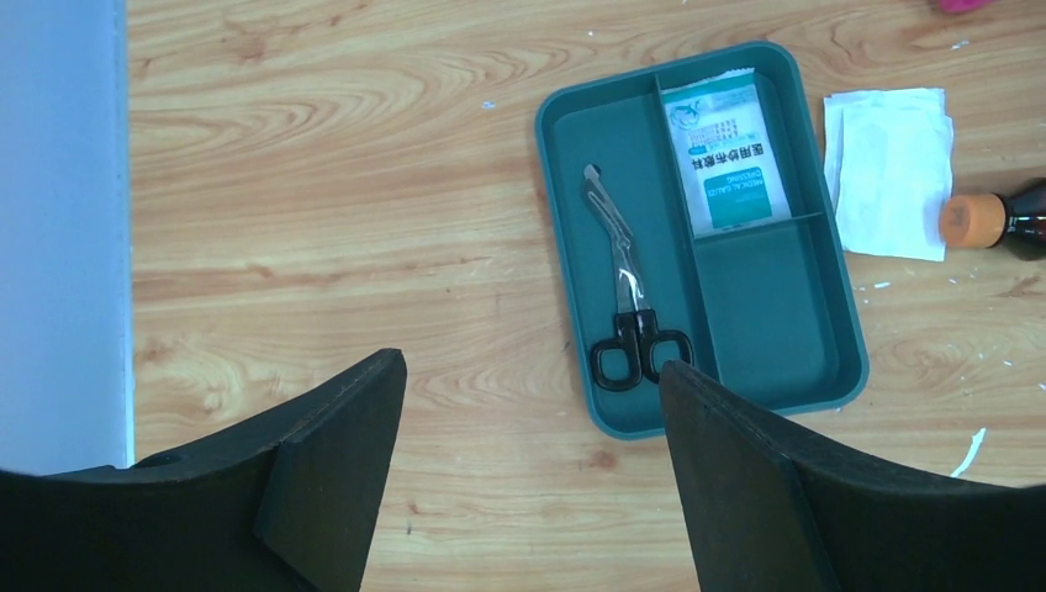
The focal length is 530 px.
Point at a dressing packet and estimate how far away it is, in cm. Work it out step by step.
Location: (713, 110)
Endpoints: (708, 79), (742, 226)
Size in the image = √((742 - 708)² + (226 - 79)²) = 151 px
Real size ≈ 9.6 cm
Distance from the camera = focal length · real size / size in the image = 530 · 9.6 / 151 = 33.7 cm
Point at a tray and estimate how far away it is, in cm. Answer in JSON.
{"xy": [750, 284], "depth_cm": 32.7}
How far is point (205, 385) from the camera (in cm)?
38.5
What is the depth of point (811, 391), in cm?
31.6
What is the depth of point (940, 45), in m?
0.317
